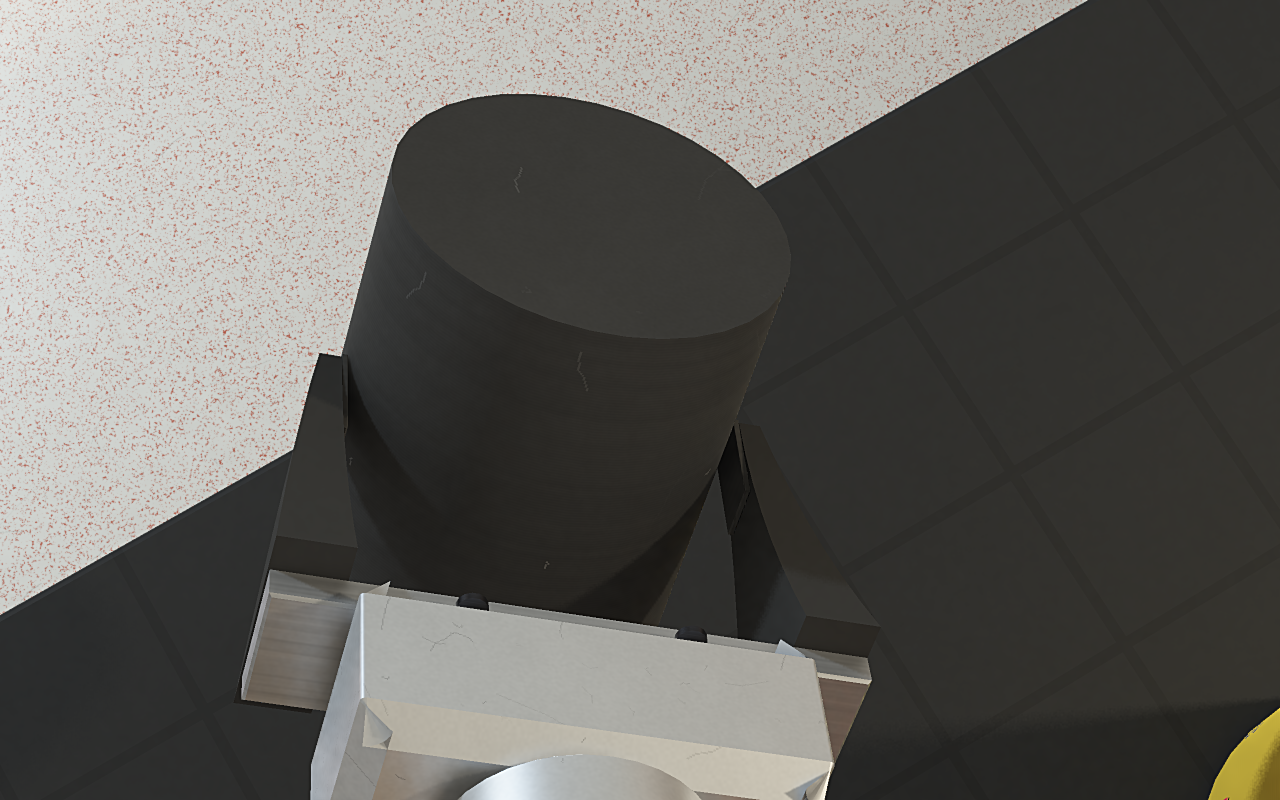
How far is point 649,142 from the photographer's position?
480 millimetres

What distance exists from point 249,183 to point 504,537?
958mm

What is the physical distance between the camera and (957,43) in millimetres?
1407

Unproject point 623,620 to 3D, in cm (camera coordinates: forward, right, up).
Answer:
(47.9, -0.3, -3.8)

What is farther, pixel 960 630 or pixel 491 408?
pixel 960 630

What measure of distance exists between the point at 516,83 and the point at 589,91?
37mm

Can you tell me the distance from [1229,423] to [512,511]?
8.73 inches

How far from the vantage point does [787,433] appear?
24.21 inches

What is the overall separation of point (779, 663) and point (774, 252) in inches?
3.17

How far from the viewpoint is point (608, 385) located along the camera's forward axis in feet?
1.44

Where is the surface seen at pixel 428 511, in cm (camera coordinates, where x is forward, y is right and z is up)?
(45.8, -3.5, -1.8)

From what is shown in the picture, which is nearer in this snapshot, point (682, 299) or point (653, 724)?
point (653, 724)

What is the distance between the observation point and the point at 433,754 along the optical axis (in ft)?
1.27

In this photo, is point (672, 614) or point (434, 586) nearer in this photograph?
point (434, 586)

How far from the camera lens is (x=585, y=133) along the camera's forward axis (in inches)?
18.75

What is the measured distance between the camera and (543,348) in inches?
17.07

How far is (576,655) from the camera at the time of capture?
403mm
